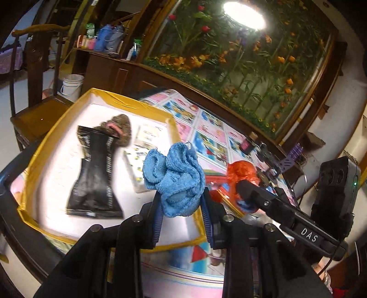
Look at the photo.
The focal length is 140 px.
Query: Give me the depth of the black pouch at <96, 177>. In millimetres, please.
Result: 143
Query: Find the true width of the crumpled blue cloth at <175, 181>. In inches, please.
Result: 1.8
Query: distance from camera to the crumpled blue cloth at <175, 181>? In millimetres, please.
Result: 100
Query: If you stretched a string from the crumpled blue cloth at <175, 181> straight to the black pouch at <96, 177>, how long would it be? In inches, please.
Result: 4.2
